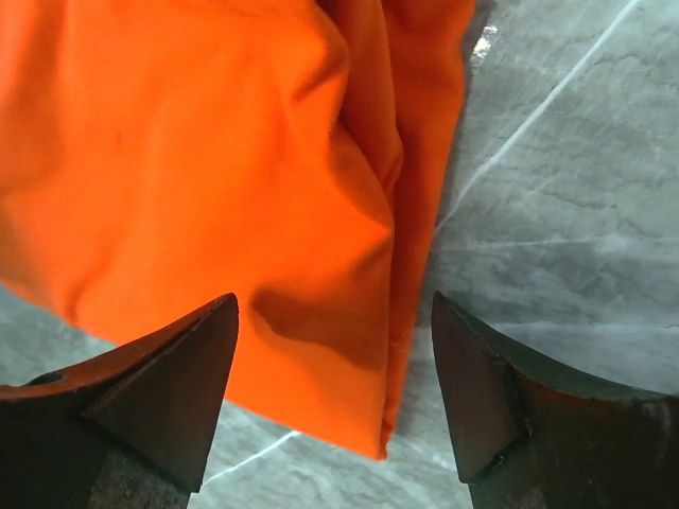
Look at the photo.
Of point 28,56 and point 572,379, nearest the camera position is point 572,379.
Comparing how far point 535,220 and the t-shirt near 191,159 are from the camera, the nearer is point 535,220.
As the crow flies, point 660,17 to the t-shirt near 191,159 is 14 cm.
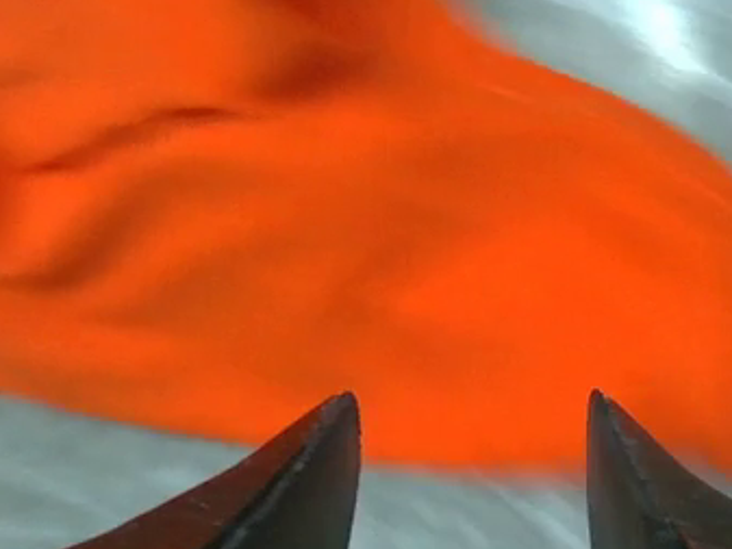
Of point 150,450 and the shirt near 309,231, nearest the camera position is the shirt near 309,231.
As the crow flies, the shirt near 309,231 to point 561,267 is 8 cm.
